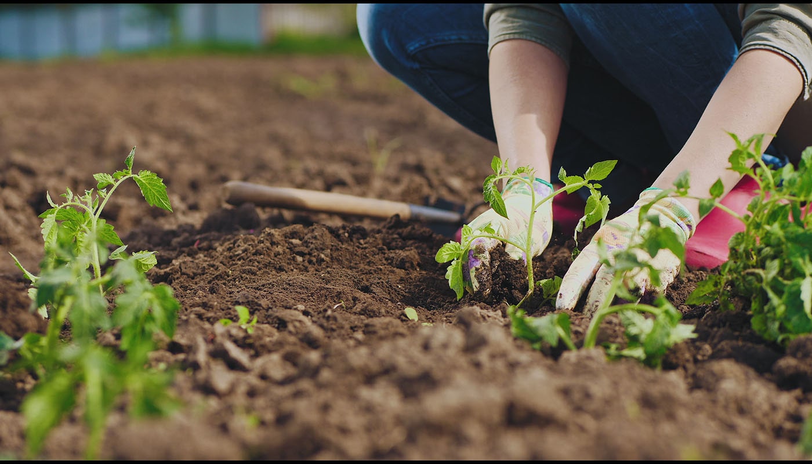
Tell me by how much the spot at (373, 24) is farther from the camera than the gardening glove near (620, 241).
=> 39.6 centimeters
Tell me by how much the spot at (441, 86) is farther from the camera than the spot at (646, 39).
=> 20.8 centimeters
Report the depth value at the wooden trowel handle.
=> 119.2 centimeters
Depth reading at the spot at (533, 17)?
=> 107.1 centimeters
